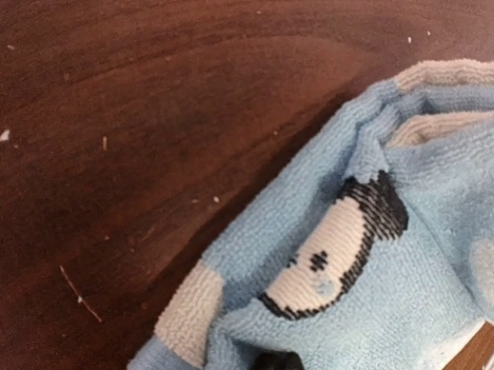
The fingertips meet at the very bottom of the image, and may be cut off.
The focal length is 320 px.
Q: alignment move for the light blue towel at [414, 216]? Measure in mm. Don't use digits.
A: Forty-three millimetres to the right, forty-three millimetres up
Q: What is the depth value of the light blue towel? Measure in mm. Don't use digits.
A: Ninety-six millimetres
